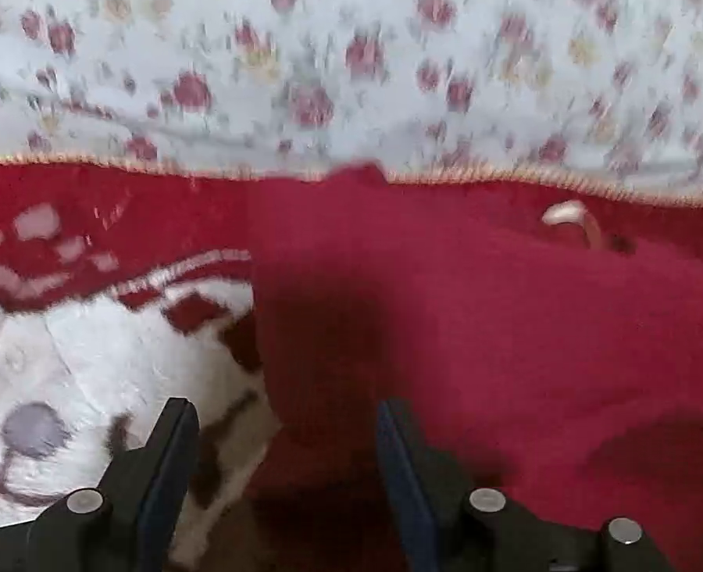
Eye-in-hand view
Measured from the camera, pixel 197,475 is 15.1 cm away.
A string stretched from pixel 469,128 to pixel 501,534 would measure 29.2 cm.
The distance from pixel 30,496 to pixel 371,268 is 14.6 cm.
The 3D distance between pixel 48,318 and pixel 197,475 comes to 10.4 cm.
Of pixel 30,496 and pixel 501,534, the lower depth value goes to pixel 501,534.
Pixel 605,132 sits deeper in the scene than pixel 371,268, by 17.1 cm.
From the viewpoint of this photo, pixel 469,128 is 31.4 cm away.
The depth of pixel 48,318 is 18.6 cm.
